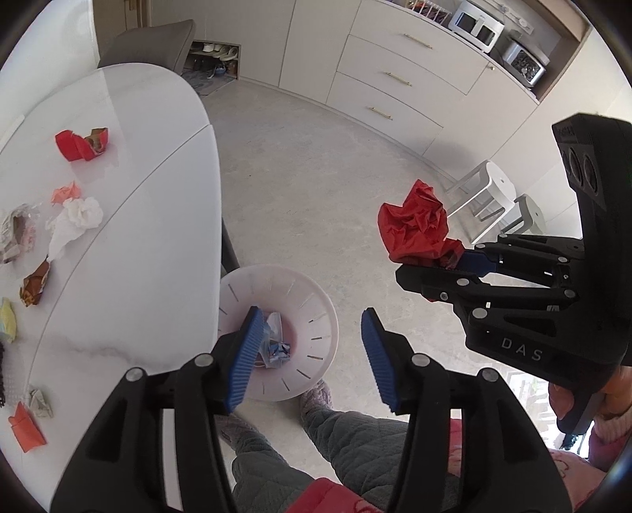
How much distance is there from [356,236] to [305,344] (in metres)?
0.685

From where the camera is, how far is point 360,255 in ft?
3.566

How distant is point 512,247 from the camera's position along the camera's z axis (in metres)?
0.122

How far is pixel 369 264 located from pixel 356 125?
3.385ft

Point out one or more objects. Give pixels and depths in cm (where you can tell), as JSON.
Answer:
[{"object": "worktop", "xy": [149, 244], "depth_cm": 19.4}, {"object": "blue wrapper", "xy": [276, 349]}, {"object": "white bin", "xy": [316, 291], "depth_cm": 44.9}, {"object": "red paper wad", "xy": [412, 225], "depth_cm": 13.8}]

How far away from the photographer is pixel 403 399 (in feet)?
0.205

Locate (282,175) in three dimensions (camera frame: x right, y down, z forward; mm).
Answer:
(-154, -424, 1171)

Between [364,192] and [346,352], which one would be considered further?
[364,192]

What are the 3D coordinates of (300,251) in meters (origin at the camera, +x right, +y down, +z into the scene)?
(-0.054, -0.031, 1.029)

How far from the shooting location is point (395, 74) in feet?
3.402

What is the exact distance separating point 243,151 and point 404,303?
1.124 meters

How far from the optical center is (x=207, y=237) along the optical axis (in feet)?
0.692

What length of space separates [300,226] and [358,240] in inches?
10.87

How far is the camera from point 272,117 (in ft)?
4.418

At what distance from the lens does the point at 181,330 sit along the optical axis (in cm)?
17.4

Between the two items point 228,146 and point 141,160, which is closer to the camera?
point 141,160

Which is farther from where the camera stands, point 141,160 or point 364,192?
point 364,192

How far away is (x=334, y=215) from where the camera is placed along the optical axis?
1139mm
